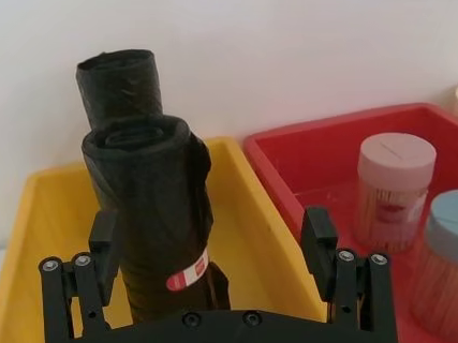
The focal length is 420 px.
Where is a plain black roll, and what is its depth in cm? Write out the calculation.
Position in the image: (118, 83)
Opposite edges: (81, 95), (158, 76)
Apparent size = √((158 − 81)² + (95 − 76)²) = 79 px
True size ≈ 5.2 cm
Depth = focal length × true size / apparent size = 420 × 5.2 / 79 = 27.6 cm
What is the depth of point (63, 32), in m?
0.324
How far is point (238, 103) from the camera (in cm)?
37.2
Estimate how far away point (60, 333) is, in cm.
12.9
